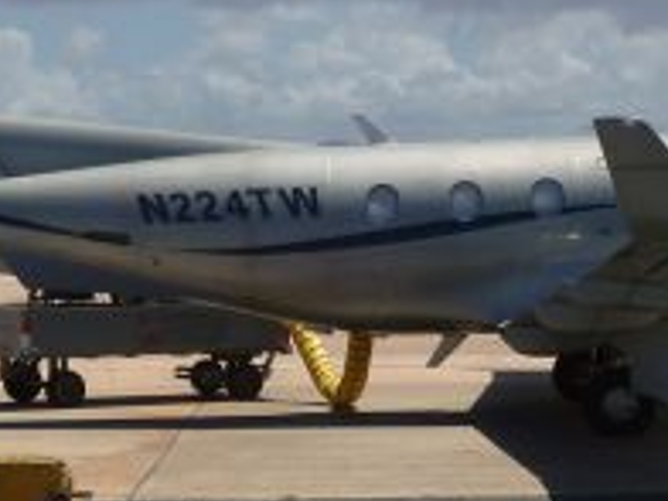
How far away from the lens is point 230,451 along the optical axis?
2002cm

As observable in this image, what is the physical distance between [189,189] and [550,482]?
683cm

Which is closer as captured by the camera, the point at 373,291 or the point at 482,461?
the point at 482,461

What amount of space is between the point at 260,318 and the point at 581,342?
423cm

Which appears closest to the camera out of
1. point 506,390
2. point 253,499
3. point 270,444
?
point 253,499

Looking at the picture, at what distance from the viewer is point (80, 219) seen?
74.6 ft

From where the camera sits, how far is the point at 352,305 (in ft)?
74.1

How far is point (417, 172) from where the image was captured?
22481 millimetres

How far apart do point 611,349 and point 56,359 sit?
7119 mm

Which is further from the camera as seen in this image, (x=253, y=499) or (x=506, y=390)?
(x=506, y=390)

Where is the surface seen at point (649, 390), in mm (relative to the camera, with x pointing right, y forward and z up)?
(3187, 20128, -1412)

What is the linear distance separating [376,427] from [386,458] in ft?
8.16

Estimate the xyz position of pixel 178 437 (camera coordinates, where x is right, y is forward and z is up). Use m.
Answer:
(-1.63, 21.19, -1.98)

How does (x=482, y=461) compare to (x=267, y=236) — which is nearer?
(x=482, y=461)

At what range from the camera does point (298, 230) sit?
2243 cm

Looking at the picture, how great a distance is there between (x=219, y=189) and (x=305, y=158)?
41.1 inches

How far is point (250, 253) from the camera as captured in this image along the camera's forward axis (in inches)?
888

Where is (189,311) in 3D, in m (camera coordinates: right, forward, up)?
(-1.65, 22.89, -0.70)

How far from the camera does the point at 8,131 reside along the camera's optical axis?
2309 centimetres

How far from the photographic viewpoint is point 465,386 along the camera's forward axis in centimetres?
2574

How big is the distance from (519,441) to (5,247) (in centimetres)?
653

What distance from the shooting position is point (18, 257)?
903 inches

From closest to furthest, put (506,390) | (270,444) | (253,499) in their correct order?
(253,499), (270,444), (506,390)
